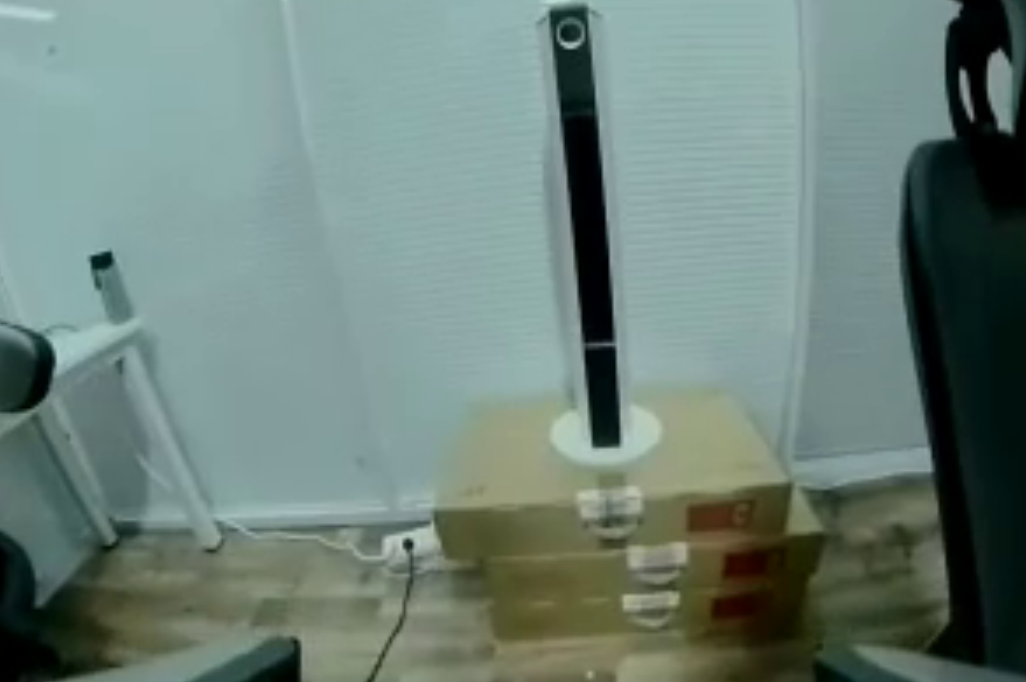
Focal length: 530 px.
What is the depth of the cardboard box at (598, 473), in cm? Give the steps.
Physical size: about 66.9 cm
Edges: (443, 486), (774, 459)
Size in pixels = sqrt((774 - 443)^2 + (486 - 459)^2) = 332 px
Depth = focal length * physical size / size in pixels = 530 * 66.9 / 332 = 106.8 cm
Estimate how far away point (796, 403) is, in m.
1.36
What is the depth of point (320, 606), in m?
1.28
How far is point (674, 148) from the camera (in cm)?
110.5
